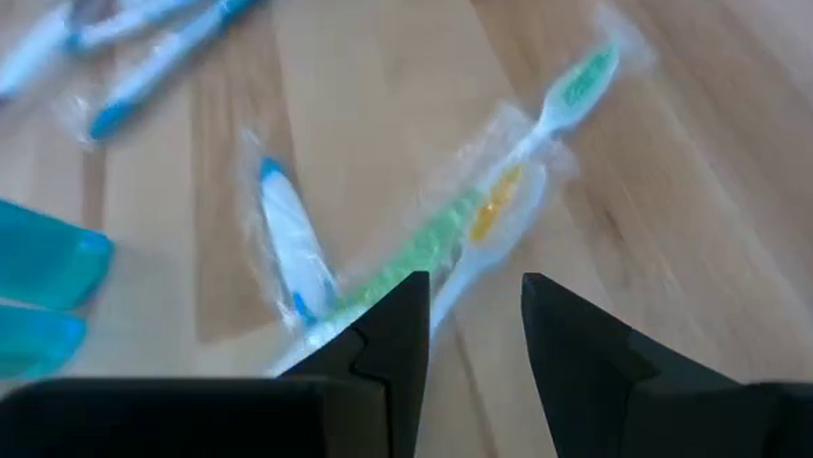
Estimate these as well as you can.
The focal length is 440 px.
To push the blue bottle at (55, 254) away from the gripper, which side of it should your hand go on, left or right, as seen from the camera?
right
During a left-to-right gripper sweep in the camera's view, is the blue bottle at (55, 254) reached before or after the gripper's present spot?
before
